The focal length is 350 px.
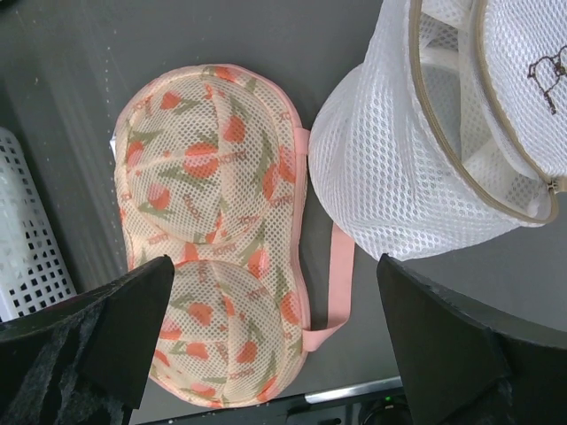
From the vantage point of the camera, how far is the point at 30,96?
1.128 feet

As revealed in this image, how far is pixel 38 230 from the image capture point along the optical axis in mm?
327

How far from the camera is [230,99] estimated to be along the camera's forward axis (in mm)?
270

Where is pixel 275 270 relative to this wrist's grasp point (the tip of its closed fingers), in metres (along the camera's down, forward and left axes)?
(0.026, 0.141, 0.003)

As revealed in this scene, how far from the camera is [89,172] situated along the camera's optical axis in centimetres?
34.4

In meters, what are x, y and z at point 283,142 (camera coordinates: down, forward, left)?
(-0.057, 0.274, 0.000)

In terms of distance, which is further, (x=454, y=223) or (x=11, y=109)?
(x=11, y=109)

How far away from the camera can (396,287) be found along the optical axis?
0.413 ft

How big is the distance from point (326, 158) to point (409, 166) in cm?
7.2

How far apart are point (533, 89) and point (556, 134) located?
0.03m

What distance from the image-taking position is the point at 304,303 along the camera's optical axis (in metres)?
0.30

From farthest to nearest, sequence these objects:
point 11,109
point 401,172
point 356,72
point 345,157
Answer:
1. point 11,109
2. point 356,72
3. point 345,157
4. point 401,172

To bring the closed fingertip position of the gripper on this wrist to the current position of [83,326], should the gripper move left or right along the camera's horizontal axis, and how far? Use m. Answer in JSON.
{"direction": "left", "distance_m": 0.044}

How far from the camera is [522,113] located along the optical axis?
0.733ft

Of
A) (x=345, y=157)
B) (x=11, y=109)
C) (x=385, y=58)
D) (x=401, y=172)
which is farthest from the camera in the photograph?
(x=11, y=109)

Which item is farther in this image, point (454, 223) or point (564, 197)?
point (564, 197)

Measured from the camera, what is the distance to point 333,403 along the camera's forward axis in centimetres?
32.7

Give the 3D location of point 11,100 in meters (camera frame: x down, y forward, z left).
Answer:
(-0.117, 0.348, 0.275)

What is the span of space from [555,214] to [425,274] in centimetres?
11.4

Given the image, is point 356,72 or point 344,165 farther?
point 356,72

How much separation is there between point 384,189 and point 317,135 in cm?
7.6

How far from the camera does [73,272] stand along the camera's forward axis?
1.191ft

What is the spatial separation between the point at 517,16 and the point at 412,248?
163 mm

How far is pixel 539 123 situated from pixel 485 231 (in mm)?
88

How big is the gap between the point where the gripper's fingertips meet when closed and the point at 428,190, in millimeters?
103

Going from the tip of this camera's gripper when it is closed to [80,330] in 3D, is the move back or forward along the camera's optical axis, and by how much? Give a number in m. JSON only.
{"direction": "back", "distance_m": 0.069}

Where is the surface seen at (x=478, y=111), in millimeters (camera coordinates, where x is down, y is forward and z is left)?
(-73, 240, -137)
